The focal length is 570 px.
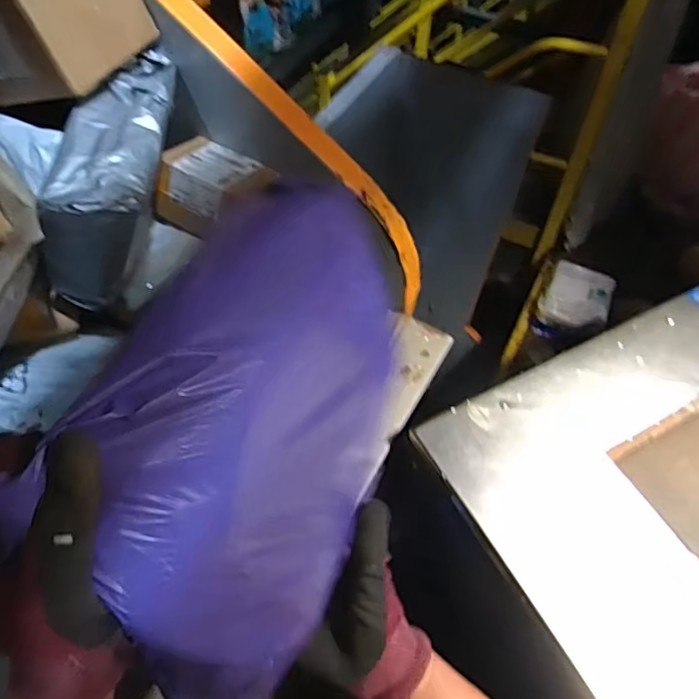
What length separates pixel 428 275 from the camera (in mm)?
1859

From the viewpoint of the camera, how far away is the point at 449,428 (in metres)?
0.621

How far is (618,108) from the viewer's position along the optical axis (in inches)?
59.11

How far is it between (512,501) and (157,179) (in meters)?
0.528

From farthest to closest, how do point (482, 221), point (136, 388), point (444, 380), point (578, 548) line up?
point (444, 380)
point (482, 221)
point (578, 548)
point (136, 388)

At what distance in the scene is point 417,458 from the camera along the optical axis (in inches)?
24.58

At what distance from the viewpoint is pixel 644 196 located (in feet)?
6.035

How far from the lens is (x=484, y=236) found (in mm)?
1705

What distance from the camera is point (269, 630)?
303 millimetres

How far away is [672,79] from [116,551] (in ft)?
7.664

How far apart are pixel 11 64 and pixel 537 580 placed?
751 millimetres

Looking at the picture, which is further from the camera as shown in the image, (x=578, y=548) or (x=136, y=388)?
(x=578, y=548)

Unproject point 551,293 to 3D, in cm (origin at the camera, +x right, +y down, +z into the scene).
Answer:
(56.2, -16.7, 169.5)

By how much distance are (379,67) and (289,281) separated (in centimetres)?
117.2

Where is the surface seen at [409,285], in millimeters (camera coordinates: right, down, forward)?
(71, -83, 726)

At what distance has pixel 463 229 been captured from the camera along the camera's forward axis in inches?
67.55

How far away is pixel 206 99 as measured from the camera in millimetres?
652

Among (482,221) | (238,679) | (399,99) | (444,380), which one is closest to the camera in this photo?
(238,679)

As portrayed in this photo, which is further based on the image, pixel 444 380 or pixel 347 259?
pixel 444 380

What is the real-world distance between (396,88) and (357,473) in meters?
1.371

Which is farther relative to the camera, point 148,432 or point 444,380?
point 444,380

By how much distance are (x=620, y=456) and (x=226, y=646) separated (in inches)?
19.56

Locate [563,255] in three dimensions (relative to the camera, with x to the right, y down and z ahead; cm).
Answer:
(63.1, -29.1, 178.8)
